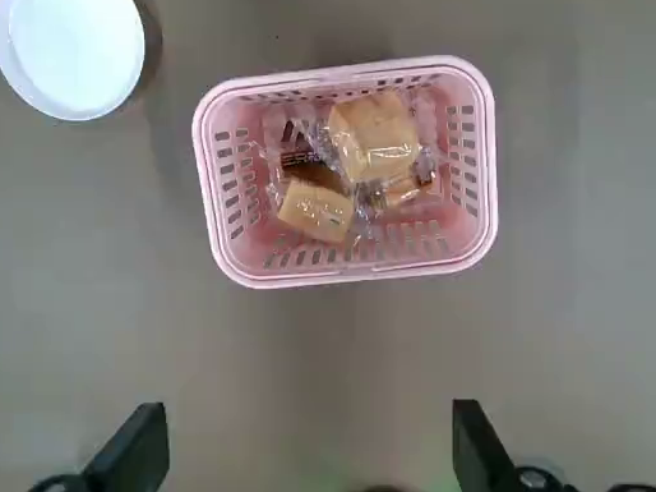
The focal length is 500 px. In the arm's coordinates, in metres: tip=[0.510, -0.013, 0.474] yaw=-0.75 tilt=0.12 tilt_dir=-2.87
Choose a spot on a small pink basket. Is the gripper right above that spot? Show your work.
Small pink basket: pixel (255, 248)
Where the gripper would land: (355, 207)
Error right in the image ≈ -0.113 m
Error up in the image ≈ -0.050 m
Image right, in the arm's axes = (cos(yaw), sin(yaw)) = (cos(-0.75), sin(-0.75)) = (0.732, -0.682)
Image up, in the arm's axes = (-sin(yaw), cos(yaw)) = (0.682, 0.732)
Move = error right × image right + error up × image up = -0.113 × (0.732, -0.682) + (-0.050) × (0.682, 0.732) = (-0.117, 0.040) m
Goal = tip + move = (0.510, -0.013) + (-0.117, 0.040) = (0.393, 0.027) m
Length of the move = √((-0.117)² + 0.040²) = 0.124 m
Lined up (within 0.02 m)? 0.124 ≥ 0.02, so no
